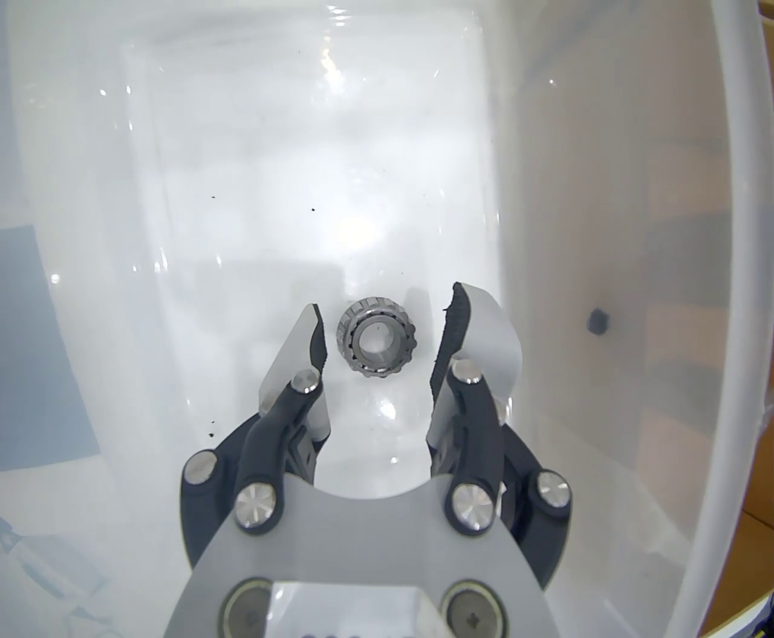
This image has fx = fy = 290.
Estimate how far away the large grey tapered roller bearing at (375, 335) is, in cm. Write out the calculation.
True size ≈ 3.9 cm
Opposite edges: (348, 308), (404, 364)
Apparent size = √((404 - 348)² + (364 - 308)²) = 79 px
Distance from the camera = focal length · true size / apparent size = 290 · 3.9 / 79 = 14.3 cm
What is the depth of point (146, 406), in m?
0.138
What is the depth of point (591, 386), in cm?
11.1
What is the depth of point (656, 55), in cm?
6.8
